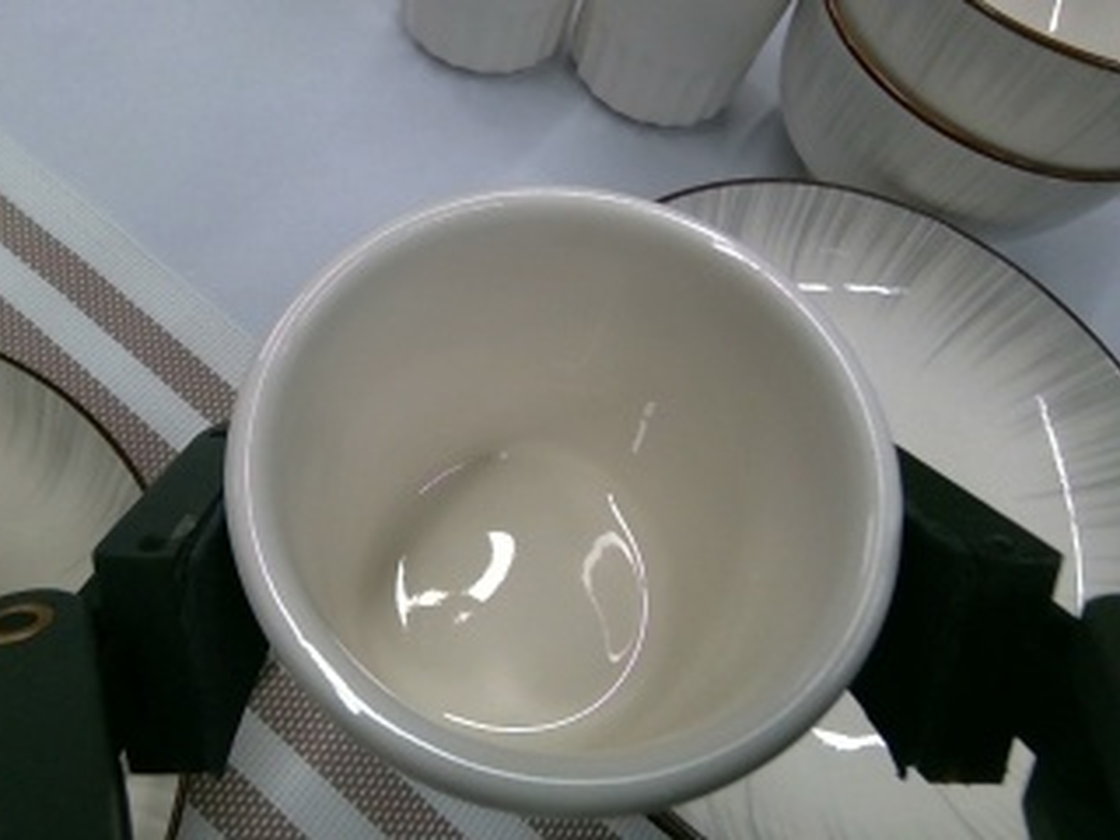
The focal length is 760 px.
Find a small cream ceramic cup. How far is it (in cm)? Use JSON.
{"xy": [565, 495], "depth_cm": 11.7}
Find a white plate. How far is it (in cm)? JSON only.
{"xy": [1013, 404], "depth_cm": 21.6}
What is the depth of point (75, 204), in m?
0.23
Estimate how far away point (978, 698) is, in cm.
7.1
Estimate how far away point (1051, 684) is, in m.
0.07
